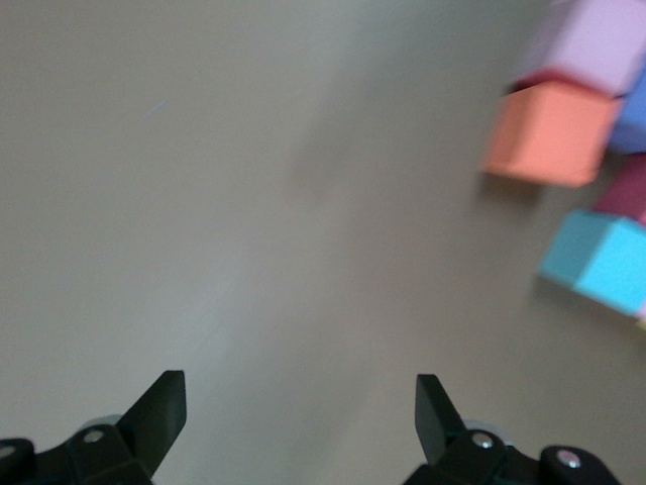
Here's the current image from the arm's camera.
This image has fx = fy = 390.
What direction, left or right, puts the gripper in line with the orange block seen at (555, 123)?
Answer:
Right
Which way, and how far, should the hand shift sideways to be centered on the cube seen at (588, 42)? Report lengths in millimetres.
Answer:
Right 194 millimetres
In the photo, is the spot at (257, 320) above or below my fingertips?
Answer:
Above
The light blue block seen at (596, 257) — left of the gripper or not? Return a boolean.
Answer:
False
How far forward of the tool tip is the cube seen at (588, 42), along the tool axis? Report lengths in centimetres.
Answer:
12.6 centimetres
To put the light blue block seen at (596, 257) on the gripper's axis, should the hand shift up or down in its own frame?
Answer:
Up
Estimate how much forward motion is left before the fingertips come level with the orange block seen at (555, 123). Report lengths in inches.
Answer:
4.7 inches
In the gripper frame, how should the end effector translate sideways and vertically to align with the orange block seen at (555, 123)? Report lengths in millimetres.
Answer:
Right 171 millimetres / up 138 millimetres
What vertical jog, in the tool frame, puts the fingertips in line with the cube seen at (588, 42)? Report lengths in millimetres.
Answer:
Up 195 millimetres
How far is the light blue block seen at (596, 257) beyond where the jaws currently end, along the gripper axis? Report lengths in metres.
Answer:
0.146 metres
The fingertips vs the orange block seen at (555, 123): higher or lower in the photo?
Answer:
Lower
